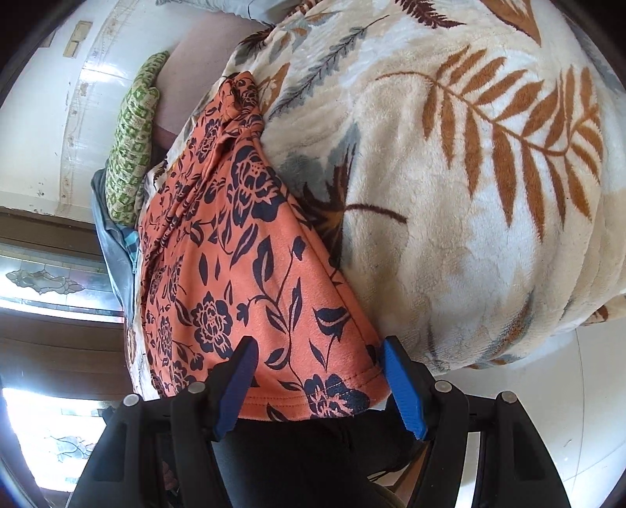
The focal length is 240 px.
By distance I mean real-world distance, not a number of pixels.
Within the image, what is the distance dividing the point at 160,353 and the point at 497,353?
0.452 meters

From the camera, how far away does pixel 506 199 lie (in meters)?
0.088

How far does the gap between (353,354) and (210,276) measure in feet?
0.562

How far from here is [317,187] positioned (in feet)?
0.540

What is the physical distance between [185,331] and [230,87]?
36.5cm

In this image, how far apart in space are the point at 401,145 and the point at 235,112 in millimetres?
257

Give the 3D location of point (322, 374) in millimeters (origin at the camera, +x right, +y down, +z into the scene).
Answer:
(3, 59, 134)

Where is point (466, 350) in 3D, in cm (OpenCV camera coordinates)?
(8.3, 4.2, 11.0)

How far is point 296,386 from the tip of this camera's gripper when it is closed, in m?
0.052

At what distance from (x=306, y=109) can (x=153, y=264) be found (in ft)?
1.373

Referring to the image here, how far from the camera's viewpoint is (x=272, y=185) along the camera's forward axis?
0.512 ft

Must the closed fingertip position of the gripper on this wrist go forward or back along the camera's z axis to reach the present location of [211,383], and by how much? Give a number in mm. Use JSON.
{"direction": "back", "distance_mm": 51}

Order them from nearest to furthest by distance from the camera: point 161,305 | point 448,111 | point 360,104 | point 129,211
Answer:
point 448,111
point 360,104
point 161,305
point 129,211

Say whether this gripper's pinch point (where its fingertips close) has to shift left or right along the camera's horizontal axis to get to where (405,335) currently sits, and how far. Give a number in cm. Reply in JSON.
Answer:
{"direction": "right", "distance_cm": 4.9}

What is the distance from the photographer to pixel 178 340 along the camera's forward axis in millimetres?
236

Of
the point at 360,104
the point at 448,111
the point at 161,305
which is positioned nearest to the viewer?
the point at 448,111

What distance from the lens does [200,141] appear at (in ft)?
1.103

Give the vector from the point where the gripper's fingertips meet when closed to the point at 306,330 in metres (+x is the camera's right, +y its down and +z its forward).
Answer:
(-0.007, -0.003, 0.014)

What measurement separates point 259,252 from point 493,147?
16.2cm

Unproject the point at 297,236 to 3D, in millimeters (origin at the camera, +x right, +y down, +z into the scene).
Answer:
(-12, -24, 144)

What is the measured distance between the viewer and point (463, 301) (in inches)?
4.24

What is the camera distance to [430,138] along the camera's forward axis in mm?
114

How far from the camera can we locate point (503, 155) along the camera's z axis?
0.283 feet

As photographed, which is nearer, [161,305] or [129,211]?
[161,305]

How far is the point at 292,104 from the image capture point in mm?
206

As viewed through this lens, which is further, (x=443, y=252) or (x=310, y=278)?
(x=310, y=278)

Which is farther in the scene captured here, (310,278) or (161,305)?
(161,305)
